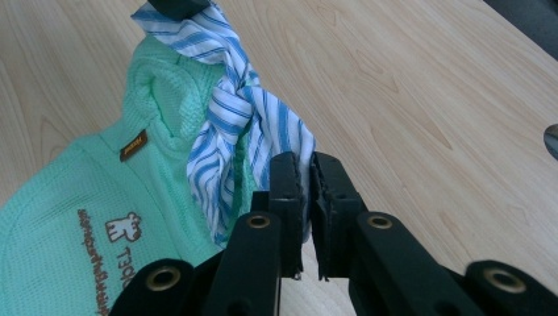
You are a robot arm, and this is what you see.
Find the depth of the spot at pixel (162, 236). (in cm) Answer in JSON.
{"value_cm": 20.4}

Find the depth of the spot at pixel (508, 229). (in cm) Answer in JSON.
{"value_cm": 23.0}

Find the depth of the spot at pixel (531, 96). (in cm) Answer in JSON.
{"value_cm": 28.6}

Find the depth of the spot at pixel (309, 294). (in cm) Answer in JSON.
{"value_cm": 19.9}

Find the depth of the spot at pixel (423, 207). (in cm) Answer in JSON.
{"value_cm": 23.1}

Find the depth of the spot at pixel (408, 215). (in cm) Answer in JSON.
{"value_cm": 22.8}

